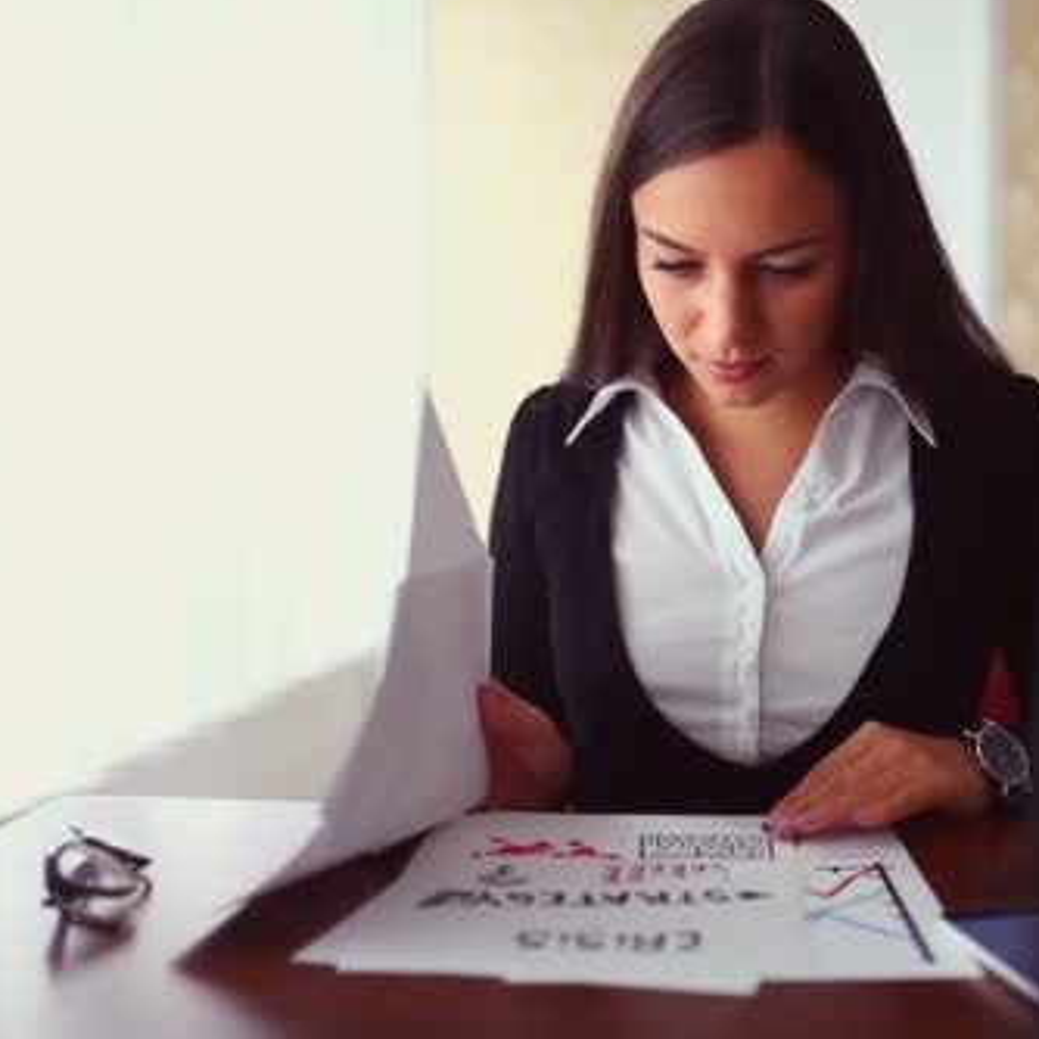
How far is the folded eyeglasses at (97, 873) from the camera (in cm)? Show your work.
Edges: (42, 879), (151, 879)
True span: about 6.1 cm
Span in the image = 151 - 42 = 109 px
Focal length: about 1580 px
Distance from the camera = focal length * true span / span in the image = 1580 * 6.1 / 109 = 88.4 cm
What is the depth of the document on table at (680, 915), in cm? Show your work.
Edges: (294, 957), (971, 953)
True span: about 35.3 cm
Span in the image = sqrt((971 - 294)^2 + (957 - 953)^2) = 677 px
Distance from the camera = focal length * true span / span in the image = 1580 * 35.3 / 677 = 82.4 cm
